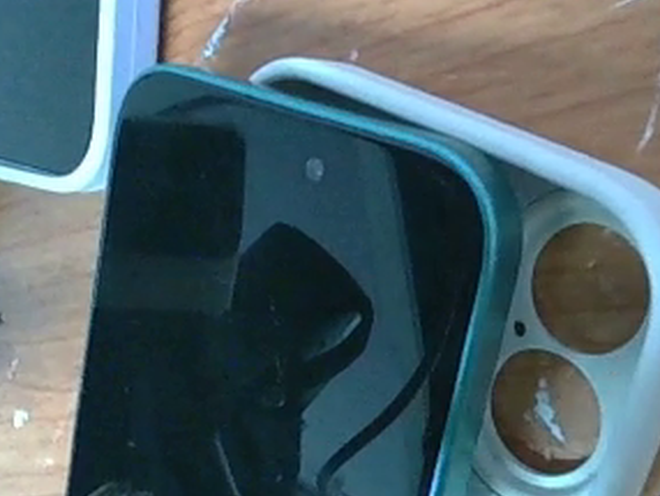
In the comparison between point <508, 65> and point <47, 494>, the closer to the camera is point <508, 65>.
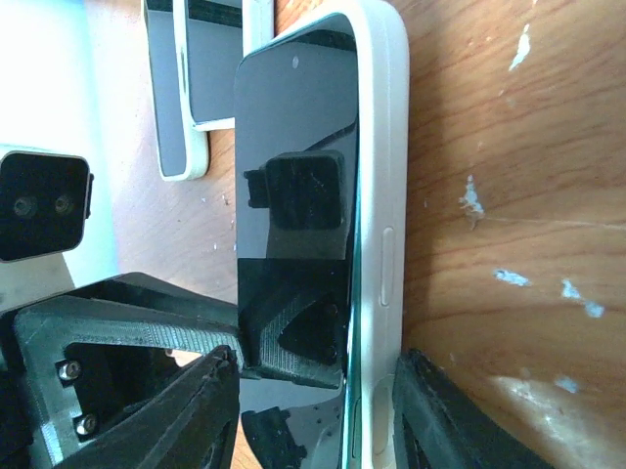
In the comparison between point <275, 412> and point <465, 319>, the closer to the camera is point <465, 319>.
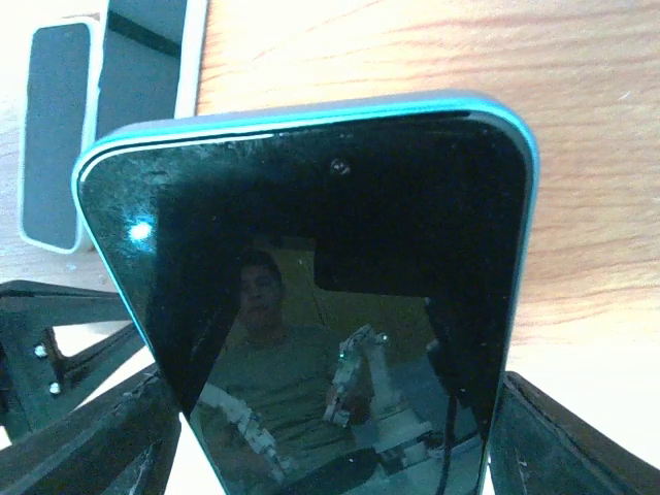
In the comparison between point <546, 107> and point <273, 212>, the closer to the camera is point <273, 212>.
